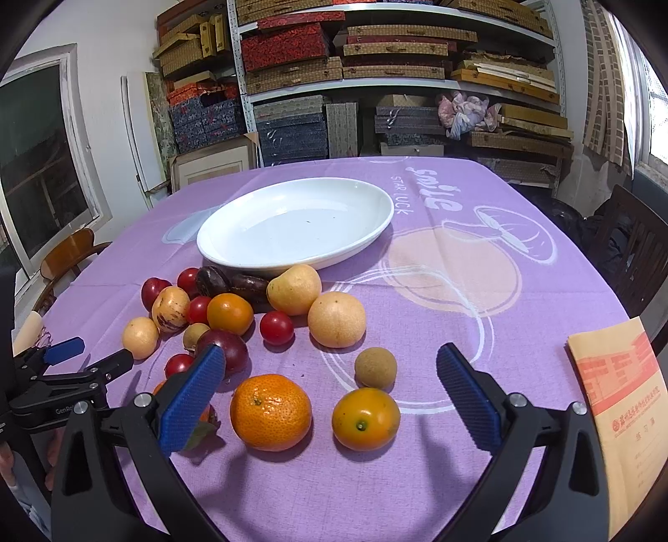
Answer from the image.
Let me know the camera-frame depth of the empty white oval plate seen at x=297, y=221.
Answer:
Roughly 357 millimeters.
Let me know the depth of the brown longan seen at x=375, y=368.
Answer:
Roughly 151 millimeters.
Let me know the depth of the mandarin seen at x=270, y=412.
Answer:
Roughly 116 millimeters.
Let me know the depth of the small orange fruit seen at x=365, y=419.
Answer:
Roughly 111 millimeters.
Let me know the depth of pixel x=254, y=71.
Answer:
Roughly 1015 millimeters.
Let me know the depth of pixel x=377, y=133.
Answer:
Roughly 1204 millimeters.
